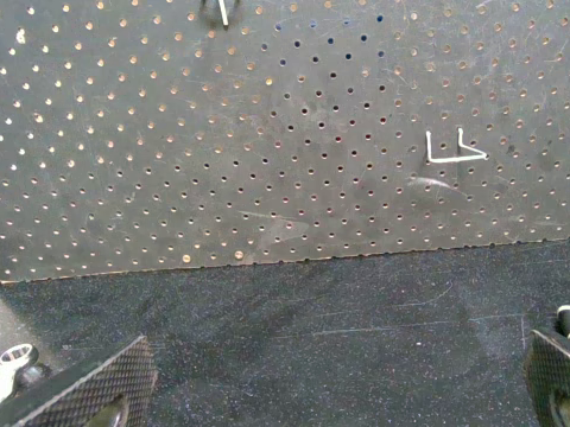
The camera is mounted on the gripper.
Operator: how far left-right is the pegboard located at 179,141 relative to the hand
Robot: left: 14.6 cm
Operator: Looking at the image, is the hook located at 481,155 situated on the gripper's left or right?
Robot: right
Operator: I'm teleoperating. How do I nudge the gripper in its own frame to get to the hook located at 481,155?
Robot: right: 11.7 cm / down: 3.1 cm / forward: 26.3 cm
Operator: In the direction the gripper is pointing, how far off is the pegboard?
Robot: 24.6 cm
